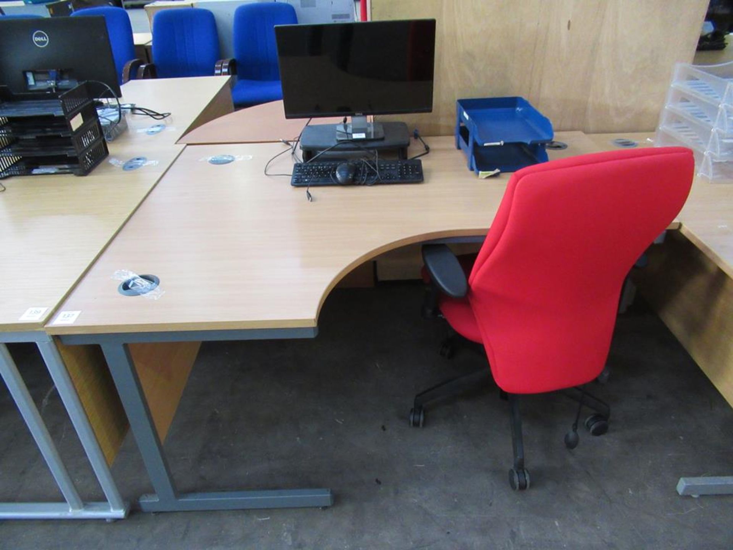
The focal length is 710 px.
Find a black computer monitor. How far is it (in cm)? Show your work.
Pixel: (357, 70)
Opposite edges: (281, 73), (433, 64)
Span in pixels = sqrt((433 - 281)^2 + (73 - 64)^2) = 152 px
Actual span ≈ 51.7 cm
Depth = focal length * actual span / span in pixels = 710 * 51.7 / 152 = 241.5 cm
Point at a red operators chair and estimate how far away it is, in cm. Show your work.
Pixel: (556, 276)
Opposite edges: (421, 423), (635, 150)
Span in pixels = sqrt((635 - 421)^2 + (423 - 150)^2) = 347 px
Actual span ≈ 90.7 cm
Depth = focal length * actual span / span in pixels = 710 * 90.7 / 347 = 185.6 cm
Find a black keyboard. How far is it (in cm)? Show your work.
Pixel: (359, 173)
Opposite edges: (293, 174), (421, 170)
Span in pixels = sqrt((421 - 293)^2 + (174 - 170)^2) = 128 px
Actual span ≈ 43.2 cm
Depth = focal length * actual span / span in pixels = 710 * 43.2 / 128 = 239.6 cm
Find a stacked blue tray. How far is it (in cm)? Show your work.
Pixel: (501, 133)
Opposite edges: (456, 126), (551, 141)
Span in pixels = sqrt((551 - 456)^2 + (141 - 126)^2) = 96 px
Actual span ≈ 33.7 cm
Depth = focal length * actual span / span in pixels = 710 * 33.7 / 96 = 249.2 cm
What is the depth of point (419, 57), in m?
2.378
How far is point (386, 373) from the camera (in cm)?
269.6
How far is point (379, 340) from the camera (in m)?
2.860
